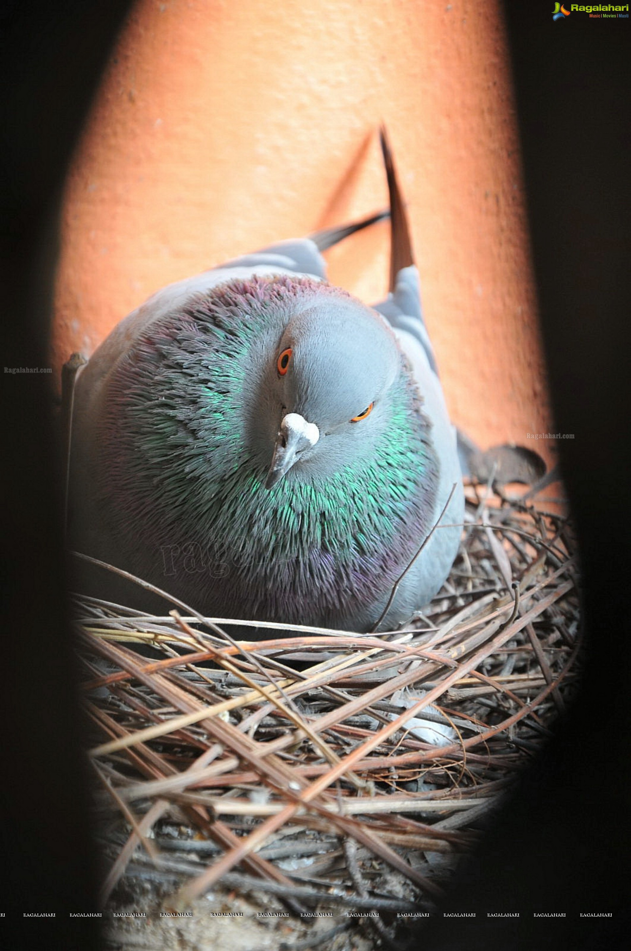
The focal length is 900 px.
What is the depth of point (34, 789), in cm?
26.1
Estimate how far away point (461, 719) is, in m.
0.288
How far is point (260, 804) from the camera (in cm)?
24.1
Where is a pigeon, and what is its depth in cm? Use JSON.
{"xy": [271, 441], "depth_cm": 27.6}
